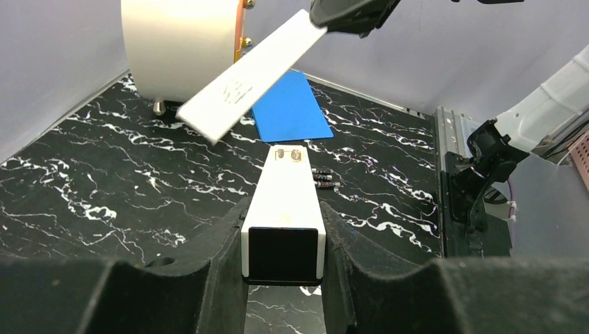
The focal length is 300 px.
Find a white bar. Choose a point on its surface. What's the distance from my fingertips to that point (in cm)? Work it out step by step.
Where the fingertips would meet: pixel (284, 205), depth ~ 14.9 cm
White bar: pixel (211, 111), depth ~ 17.9 cm
Ahead = object depth - fingertip depth = 17.9 - 14.9 = 3.0 cm
Right of the fingertips ~ -4.4 cm
Down from the fingertips ~ -5.2 cm
Total distance = sqrt(ahead**2 + right**2 + down**2) = sqrt(3.0**2 + (-4.4)**2 + (-5.2)**2) = 7.4 cm
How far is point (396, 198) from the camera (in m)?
0.567
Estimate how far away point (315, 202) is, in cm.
12.2
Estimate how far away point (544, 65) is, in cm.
68.1
